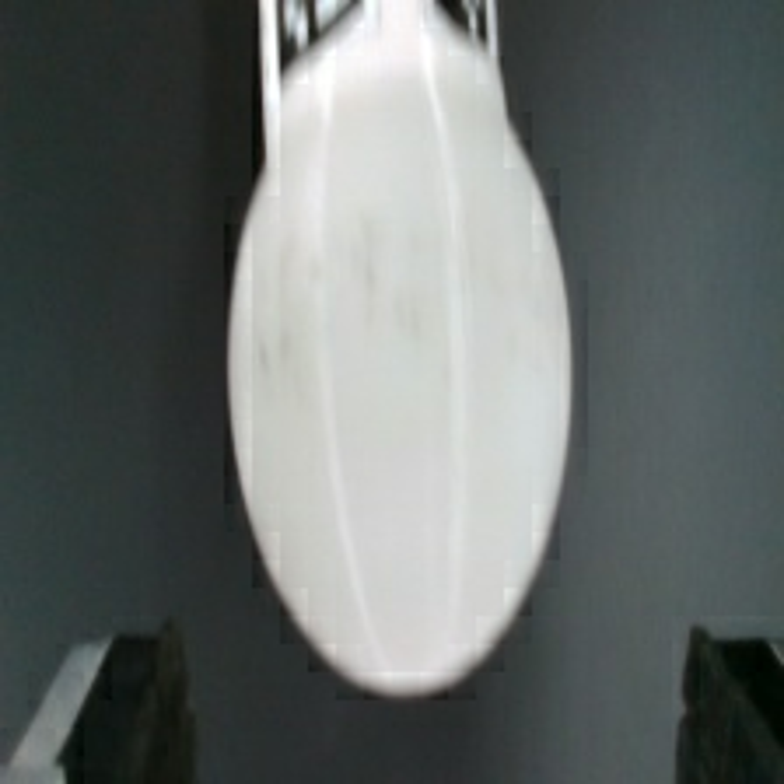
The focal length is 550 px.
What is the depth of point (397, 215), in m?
0.079
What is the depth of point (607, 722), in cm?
13.5
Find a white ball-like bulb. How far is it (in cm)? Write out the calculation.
Position in the image: (397, 369)
Opposite edges: (229, 348), (568, 348)
Apparent span = 568 - 229 = 339 px
Real span ≈ 5.3 cm
Depth = focal length * real span / apparent span = 550 * 5.3 / 339 = 8.6 cm
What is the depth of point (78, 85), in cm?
12.8
